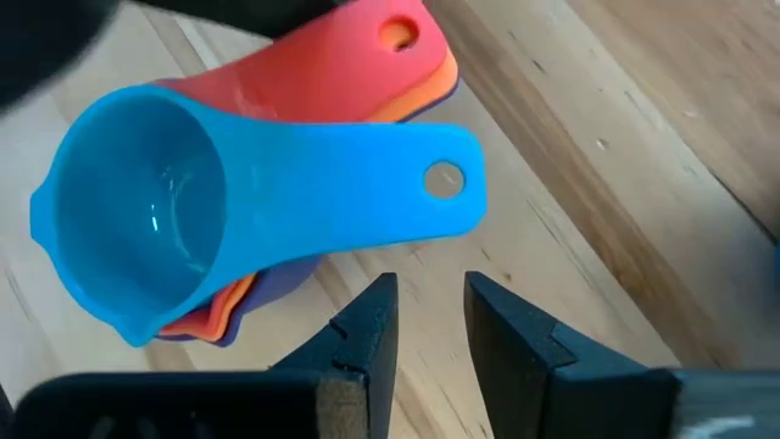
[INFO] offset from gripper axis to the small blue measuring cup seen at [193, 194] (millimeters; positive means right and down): -87, -13
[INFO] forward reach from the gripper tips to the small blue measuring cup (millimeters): 46
